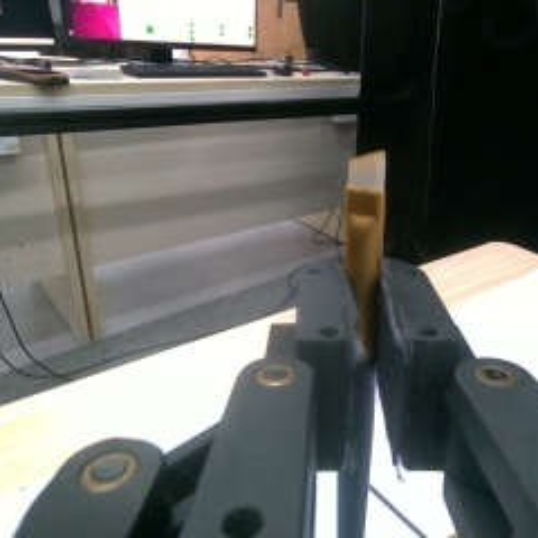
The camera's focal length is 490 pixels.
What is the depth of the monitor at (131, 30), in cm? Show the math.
True size ~ 60.5 cm
Opposite edges: (63, 30), (254, 30)
Size in the image = 254 - 63 = 191 px
Distance from the camera = focal length * true size / size in the image = 490 * 60.5 / 191 = 155.2 cm
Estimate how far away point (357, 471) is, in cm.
10.1
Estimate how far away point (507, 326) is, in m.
0.438
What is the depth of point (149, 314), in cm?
169.4
